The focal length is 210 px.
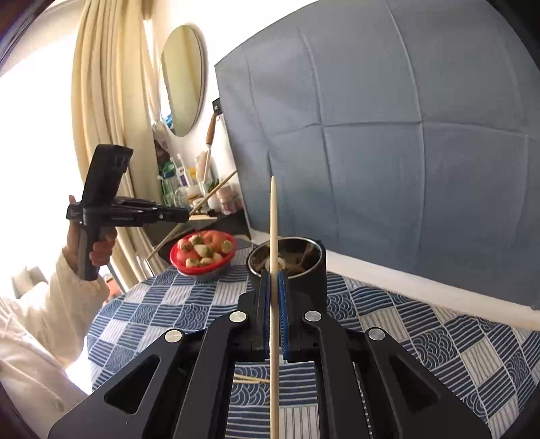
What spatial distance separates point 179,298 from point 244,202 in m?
0.411

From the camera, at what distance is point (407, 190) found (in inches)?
12.17

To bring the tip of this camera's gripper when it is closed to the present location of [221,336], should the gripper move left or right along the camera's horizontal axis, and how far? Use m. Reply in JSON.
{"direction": "left", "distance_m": 0.019}

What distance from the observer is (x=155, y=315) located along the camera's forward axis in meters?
0.404

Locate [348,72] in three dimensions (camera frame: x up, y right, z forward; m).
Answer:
(0.284, 0.148, 0.289)

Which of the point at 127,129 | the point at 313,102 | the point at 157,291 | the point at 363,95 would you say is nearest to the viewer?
the point at 363,95

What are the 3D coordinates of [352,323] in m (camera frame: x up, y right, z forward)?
(-0.173, 0.146, 0.316)

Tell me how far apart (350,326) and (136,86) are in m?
1.467

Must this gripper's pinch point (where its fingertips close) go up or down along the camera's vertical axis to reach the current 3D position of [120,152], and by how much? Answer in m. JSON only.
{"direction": "up", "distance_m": 0.133}

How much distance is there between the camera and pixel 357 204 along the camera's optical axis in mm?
407

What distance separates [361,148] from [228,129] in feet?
1.501

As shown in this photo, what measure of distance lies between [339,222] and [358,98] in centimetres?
27.9

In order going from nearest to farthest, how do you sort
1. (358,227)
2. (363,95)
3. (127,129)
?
1. (363,95)
2. (358,227)
3. (127,129)

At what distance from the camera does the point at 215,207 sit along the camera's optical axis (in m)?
0.782

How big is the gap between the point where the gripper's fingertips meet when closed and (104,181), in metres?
0.233

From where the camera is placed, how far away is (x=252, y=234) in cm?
78.0

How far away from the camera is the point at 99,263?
0.229 metres

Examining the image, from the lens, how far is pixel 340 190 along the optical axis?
42.6 centimetres

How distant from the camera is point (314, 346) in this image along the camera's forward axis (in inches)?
2.64

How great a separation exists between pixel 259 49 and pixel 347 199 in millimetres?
446

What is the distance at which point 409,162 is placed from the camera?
286 mm

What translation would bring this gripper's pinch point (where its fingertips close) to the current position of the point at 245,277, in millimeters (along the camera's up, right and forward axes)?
(-93, -59, 374)

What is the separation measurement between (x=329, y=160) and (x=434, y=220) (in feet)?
0.813

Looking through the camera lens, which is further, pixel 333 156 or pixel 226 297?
pixel 226 297

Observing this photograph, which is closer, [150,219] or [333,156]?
[150,219]

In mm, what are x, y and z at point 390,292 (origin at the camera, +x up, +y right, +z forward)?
(-137, 245, 353)
